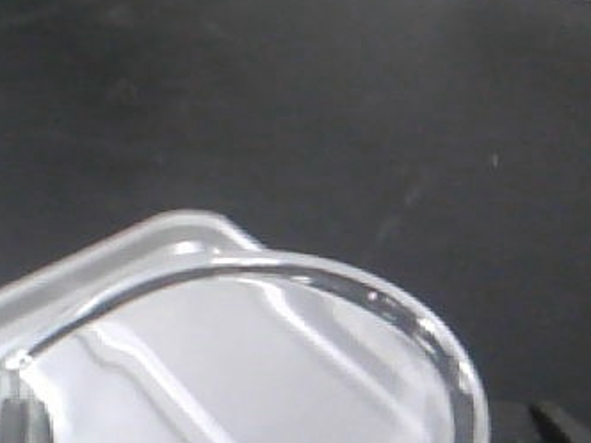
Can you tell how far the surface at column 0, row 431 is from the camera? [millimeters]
102 mm
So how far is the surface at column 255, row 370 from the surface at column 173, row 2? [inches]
10.4 in
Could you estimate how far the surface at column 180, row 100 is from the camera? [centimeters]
35.1 cm
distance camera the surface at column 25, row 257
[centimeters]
27.0 cm
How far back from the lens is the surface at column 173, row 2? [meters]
0.437 m
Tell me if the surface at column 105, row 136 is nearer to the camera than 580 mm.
yes
